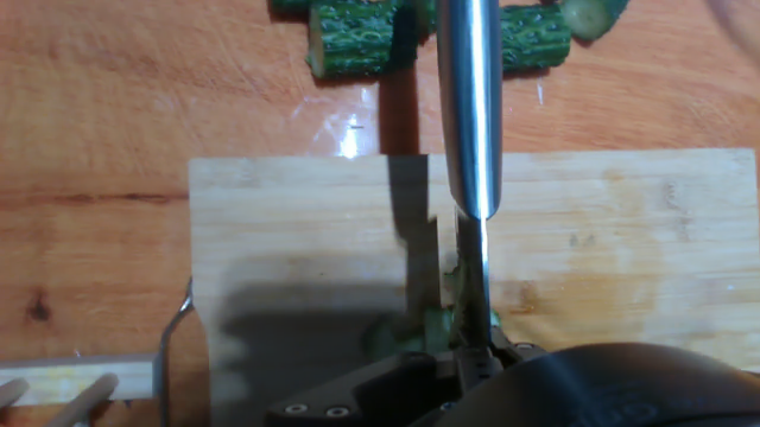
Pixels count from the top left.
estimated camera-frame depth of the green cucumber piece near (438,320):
30.0 cm.
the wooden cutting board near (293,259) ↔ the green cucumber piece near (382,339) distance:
6.6 cm.
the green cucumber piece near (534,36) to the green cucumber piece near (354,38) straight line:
9.9 cm.
